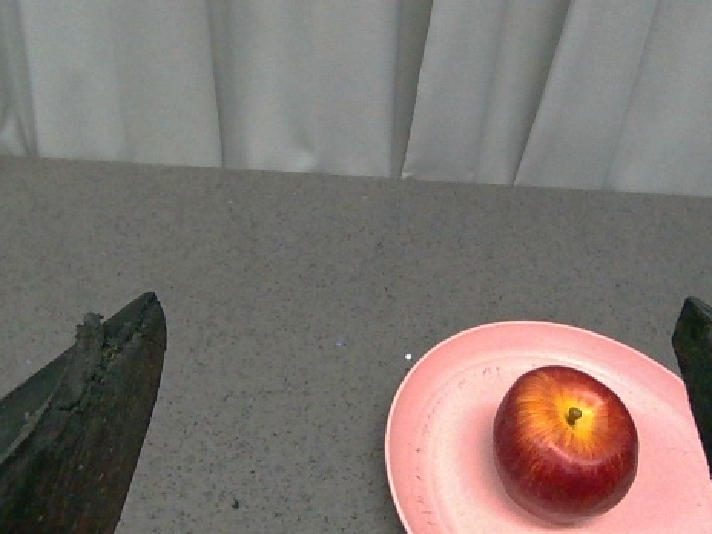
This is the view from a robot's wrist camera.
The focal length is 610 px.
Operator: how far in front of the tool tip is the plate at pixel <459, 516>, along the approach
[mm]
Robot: 140 millimeters along the approach axis.
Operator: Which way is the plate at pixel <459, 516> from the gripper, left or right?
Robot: It's right for the plate at pixel <459, 516>.
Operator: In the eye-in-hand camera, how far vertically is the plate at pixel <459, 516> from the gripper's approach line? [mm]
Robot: Estimate: 272 millimeters down.
